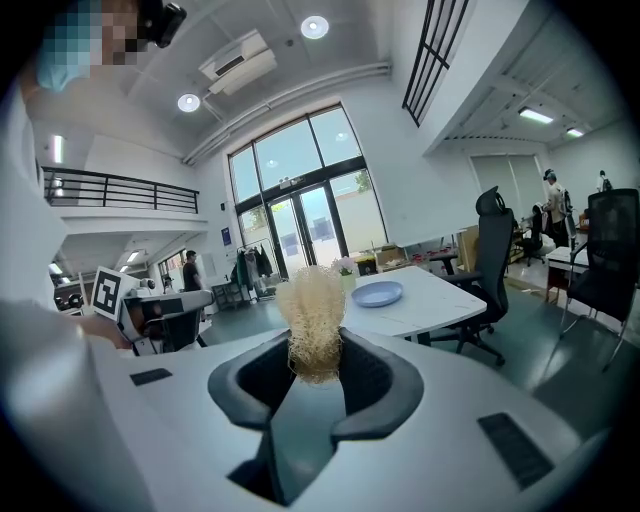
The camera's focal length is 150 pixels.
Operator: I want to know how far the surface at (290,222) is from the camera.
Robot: 3.52 m.
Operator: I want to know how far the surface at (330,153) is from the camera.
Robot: 3.16 m.
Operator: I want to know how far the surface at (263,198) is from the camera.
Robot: 3.55 m.
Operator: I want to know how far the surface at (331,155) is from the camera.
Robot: 3.17 m.
